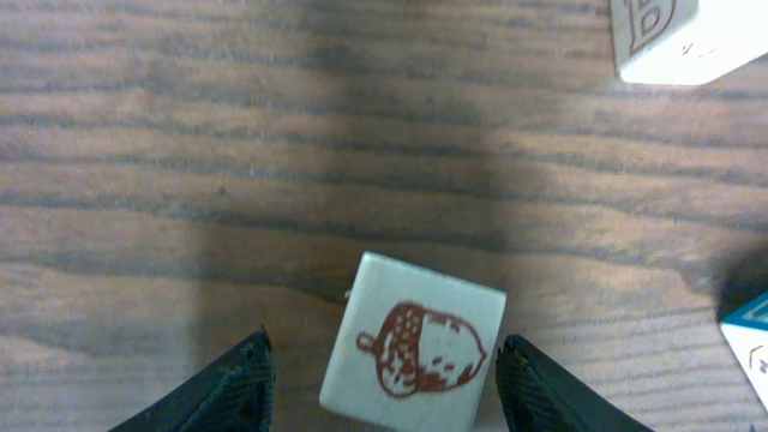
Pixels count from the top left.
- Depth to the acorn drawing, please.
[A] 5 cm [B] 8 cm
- [B]
